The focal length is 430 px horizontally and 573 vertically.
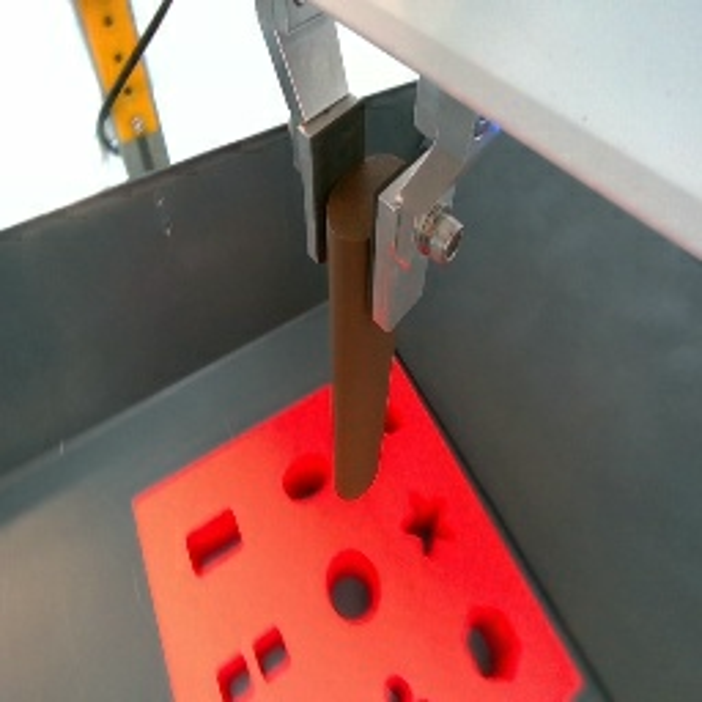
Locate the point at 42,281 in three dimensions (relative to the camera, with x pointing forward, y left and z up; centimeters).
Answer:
(31.4, 22.3, 3.9)

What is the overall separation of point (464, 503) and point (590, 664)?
129 millimetres

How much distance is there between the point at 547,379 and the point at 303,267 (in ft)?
0.794

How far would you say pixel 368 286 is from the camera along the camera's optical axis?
13.9 centimetres

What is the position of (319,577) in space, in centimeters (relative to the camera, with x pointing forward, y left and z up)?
(29.4, 1.6, -11.7)

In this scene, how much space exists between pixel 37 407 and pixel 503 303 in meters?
0.402

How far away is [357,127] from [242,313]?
31.1 centimetres

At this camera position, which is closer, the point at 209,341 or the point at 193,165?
the point at 193,165

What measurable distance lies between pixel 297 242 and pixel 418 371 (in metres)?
0.154

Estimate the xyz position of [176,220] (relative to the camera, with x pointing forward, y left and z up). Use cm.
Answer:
(35.4, 13.8, 8.1)

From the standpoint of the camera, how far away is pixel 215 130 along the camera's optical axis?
0.393 meters

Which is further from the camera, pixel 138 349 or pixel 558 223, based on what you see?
pixel 138 349

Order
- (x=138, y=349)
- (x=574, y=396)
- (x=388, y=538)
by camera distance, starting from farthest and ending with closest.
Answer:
(x=138, y=349)
(x=574, y=396)
(x=388, y=538)

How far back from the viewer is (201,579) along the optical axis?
0.288 m

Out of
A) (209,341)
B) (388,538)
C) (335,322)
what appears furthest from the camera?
(209,341)

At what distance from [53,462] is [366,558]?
282 millimetres

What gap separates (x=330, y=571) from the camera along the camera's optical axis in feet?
0.999

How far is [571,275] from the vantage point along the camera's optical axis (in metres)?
0.344

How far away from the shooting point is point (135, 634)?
1.035 feet

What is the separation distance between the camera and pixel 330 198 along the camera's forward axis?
5.31 inches

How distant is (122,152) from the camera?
14.22 inches

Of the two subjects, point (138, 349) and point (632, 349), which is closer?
point (632, 349)

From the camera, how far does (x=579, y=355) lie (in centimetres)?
33.7
